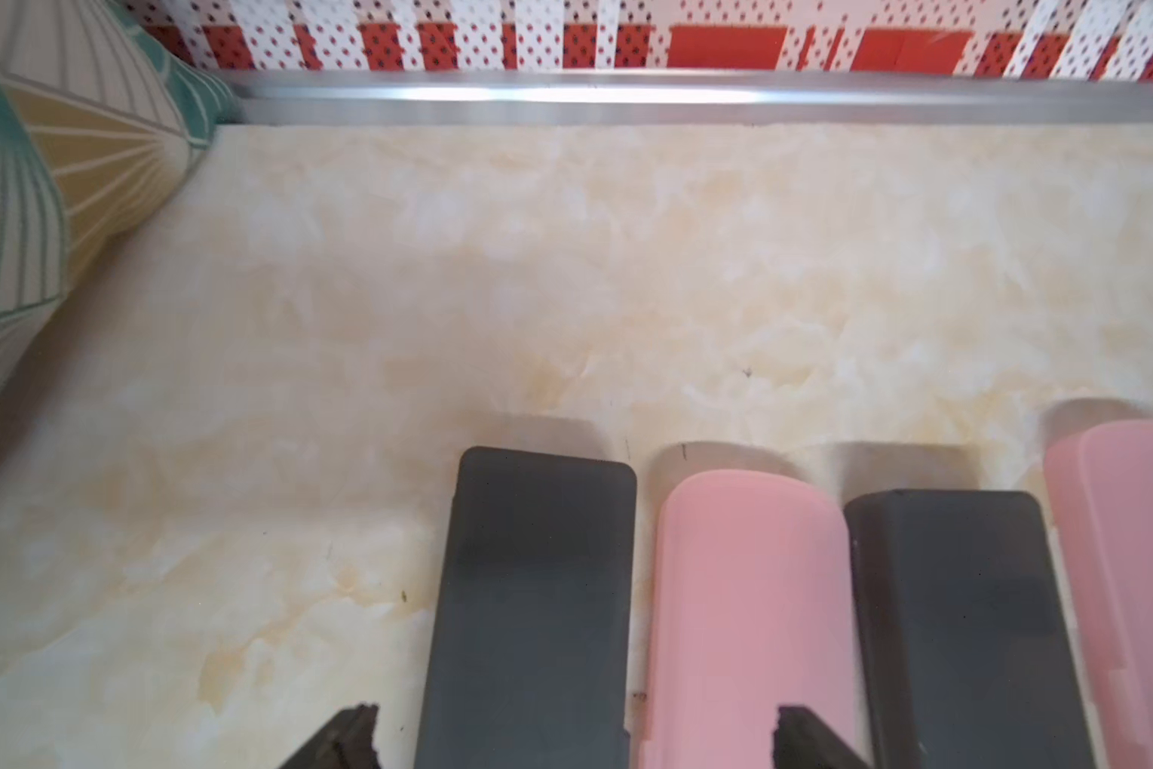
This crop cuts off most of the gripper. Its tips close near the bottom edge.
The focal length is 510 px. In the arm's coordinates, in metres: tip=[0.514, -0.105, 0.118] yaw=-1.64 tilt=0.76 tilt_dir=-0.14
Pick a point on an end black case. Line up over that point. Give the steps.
End black case: at (528, 626)
Where the gripper would land: (552, 677)
Error right in the image ≈ -0.008 m
Error up in the image ≈ 0.015 m
Image right, in the arm's axes = (cos(yaw), sin(yaw)) = (cos(-1.64), sin(-1.64)) = (-0.069, -0.998)
Image up, in the arm's axes = (-sin(yaw), cos(yaw)) = (0.998, -0.069)
Move = error right · image right + error up · image up = -0.008 · (-0.069, -0.998) + 0.015 · (0.998, -0.069) = (0.016, 0.007) m
New position = tip + move = (0.514, -0.105) + (0.016, 0.007) = (0.530, -0.098) m
Length of the move = √(0.016² + 0.007²) = 0.017 m
Lined up already (within 0.02 m)? 0.017 < 0.02, so yes
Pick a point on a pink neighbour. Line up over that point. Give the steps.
Pink neighbour: at (739, 626)
Where the gripper would land: (552, 677)
Error right in the image ≈ 0.070 m
Error up in the image ≈ 0.015 m
Image right, in the arm's axes = (cos(yaw), sin(yaw)) = (cos(-1.64), sin(-1.64)) = (-0.069, -0.998)
Image up, in the arm's axes = (-sin(yaw), cos(yaw)) = (0.998, -0.069)
Move = error right · image right + error up · image up = 0.070 · (-0.069, -0.998) + 0.015 · (0.998, -0.069) = (0.010, -0.071) m
New position = tip + move = (0.514, -0.105) + (0.010, -0.071) = (0.524, -0.176) m
Length of the move = √(0.010² + (-0.071)²) = 0.072 m
Lined up already (within 0.02 m)? 0.072 ≥ 0.02, so no
